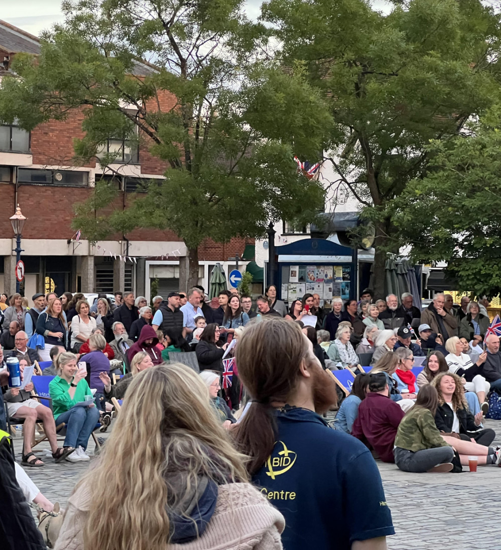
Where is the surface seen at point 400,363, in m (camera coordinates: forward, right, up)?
(13.78, 2.25, -1.33)

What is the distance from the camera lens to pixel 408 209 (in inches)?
878

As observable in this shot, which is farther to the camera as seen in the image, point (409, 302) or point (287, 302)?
point (287, 302)

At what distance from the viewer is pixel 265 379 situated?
2924mm

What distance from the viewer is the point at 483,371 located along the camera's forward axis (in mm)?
15422

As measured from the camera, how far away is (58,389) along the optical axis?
37.5ft

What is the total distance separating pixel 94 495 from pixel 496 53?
85.3 ft

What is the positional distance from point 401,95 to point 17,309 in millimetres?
11776

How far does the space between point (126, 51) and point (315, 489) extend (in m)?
21.8

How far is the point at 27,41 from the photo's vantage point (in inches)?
1790

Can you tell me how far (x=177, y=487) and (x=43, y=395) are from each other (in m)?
10.5

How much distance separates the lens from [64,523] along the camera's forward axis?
2410mm

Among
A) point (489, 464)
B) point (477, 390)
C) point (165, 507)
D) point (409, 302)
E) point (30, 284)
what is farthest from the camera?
point (30, 284)

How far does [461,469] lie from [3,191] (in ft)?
104

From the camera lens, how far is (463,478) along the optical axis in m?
10.1

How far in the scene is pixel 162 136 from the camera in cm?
2222

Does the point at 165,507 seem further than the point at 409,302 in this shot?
No

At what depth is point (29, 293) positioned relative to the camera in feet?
135

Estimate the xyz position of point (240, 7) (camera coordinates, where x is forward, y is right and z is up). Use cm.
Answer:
(2336, -25, 677)

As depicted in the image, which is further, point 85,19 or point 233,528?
point 85,19

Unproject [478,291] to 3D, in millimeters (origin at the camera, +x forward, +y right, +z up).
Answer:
(20703, 5131, -372)

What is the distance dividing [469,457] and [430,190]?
12119mm

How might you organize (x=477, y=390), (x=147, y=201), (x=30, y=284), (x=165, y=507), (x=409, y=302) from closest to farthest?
(x=165, y=507), (x=477, y=390), (x=409, y=302), (x=147, y=201), (x=30, y=284)
